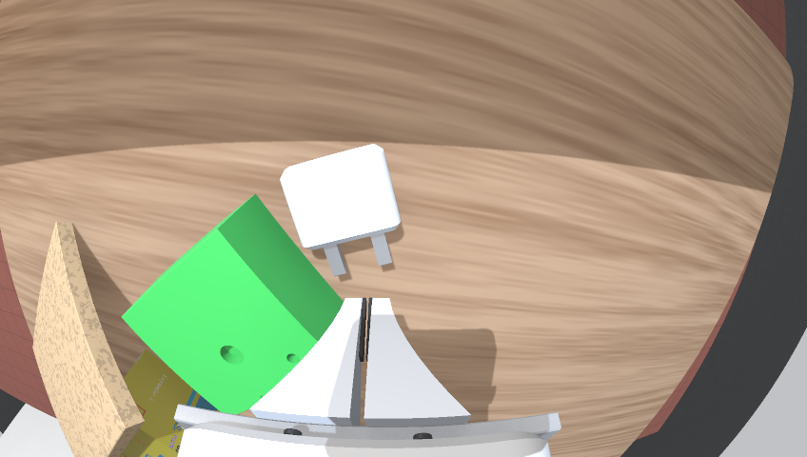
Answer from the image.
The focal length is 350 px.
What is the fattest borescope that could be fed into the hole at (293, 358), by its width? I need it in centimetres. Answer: 0.5 cm
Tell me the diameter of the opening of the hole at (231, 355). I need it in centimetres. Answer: 1.1 cm
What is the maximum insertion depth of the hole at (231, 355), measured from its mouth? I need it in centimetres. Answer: 0.6 cm
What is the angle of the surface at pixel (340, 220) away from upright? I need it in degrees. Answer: 90 degrees
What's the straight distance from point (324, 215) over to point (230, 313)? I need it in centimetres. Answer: 5.6 cm
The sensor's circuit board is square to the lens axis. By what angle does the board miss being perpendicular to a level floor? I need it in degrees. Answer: 68 degrees
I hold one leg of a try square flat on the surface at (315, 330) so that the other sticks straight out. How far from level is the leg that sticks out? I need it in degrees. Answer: 1 degree
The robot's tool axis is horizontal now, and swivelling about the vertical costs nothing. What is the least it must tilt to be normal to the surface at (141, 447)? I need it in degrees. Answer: 90 degrees
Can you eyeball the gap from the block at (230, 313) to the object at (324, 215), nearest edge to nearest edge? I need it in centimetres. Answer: 0.7 cm
